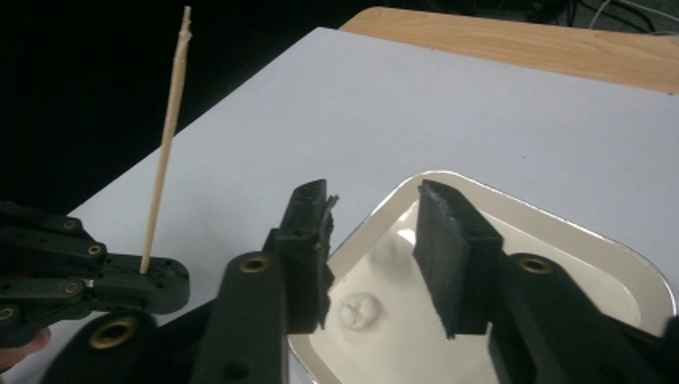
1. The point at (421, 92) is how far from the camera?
It's about 32.7cm away.
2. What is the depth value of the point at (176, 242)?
Somewhere near 30.7cm.
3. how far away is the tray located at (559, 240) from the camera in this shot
Close to 19.2cm.
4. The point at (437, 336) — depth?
Maybe 18.8cm.
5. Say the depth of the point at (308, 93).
Close to 39.1cm.
